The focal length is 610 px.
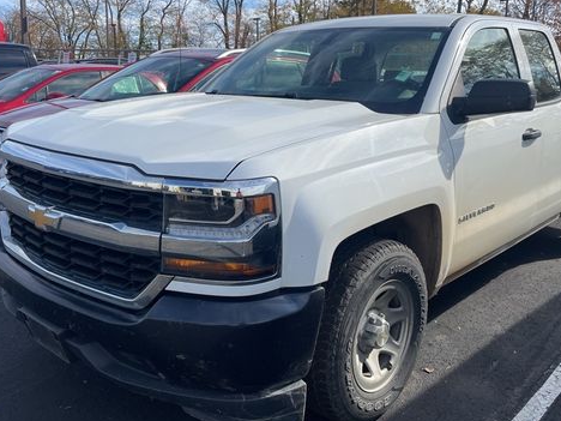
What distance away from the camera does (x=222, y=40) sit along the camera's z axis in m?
55.2

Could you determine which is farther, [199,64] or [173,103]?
[199,64]

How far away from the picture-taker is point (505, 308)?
14.0 ft

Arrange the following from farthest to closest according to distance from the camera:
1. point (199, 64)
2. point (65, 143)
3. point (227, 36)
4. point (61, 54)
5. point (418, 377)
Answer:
point (227, 36) > point (61, 54) > point (199, 64) > point (418, 377) > point (65, 143)

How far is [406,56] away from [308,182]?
4.86 feet

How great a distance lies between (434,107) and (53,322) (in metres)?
2.09

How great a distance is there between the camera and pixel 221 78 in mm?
4171

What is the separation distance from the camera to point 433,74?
128 inches

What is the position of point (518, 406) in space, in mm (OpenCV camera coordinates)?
(1211, 993, 3119)

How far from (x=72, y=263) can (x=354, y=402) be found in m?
1.38

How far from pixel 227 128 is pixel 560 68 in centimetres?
309

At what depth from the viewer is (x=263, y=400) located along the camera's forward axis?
2347 millimetres

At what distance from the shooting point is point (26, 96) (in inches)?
320

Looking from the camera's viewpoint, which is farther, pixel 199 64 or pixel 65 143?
pixel 199 64

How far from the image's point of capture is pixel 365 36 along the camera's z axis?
3728 mm

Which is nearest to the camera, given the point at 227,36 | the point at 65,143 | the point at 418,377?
the point at 65,143

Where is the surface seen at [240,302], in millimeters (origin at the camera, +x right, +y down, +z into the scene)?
(-147, 337, 2248)

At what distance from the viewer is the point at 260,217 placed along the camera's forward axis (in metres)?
2.24

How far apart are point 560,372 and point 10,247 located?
9.92 feet

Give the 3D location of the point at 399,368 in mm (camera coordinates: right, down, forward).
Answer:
(600, 794, 3083)

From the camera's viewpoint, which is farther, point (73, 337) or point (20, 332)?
point (20, 332)

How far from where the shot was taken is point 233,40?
5534 cm

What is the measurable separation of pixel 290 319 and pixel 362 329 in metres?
0.66
